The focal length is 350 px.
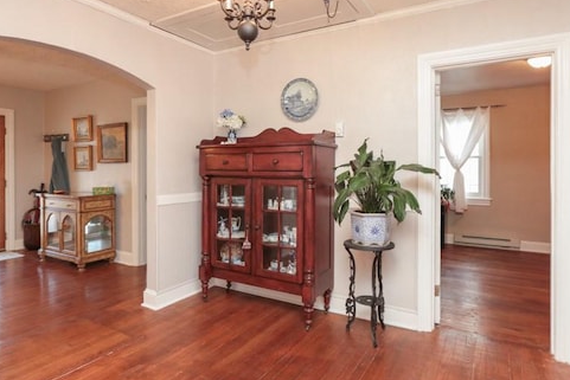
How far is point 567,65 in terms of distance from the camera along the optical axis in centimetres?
203

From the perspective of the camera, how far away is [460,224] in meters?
5.53

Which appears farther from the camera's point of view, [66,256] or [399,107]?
[66,256]

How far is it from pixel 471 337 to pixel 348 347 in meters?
0.91

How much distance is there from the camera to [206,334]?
2598mm

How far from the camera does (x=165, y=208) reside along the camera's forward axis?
124 inches

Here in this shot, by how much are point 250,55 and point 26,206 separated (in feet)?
14.7

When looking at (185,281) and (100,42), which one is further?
(185,281)

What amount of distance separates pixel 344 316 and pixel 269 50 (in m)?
2.44

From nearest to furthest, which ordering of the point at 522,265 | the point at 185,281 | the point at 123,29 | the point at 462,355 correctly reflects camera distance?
the point at 462,355 < the point at 123,29 < the point at 185,281 < the point at 522,265

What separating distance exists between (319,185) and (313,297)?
840 mm

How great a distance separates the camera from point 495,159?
5.19 m

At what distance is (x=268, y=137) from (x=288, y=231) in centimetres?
81

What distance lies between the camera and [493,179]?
5227mm

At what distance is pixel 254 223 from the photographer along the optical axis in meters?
2.87

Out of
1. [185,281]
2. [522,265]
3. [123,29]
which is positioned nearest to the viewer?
[123,29]

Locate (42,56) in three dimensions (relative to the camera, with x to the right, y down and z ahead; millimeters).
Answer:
(-2579, -1433, 3722)

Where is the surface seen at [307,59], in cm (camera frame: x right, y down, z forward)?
(20, -115, 297)

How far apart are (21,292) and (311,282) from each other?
2.85 m

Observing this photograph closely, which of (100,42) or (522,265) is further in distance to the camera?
(522,265)

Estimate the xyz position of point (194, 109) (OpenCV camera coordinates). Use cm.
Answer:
(-87, -79, 337)

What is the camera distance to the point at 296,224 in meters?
2.68

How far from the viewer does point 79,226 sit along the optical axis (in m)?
4.28
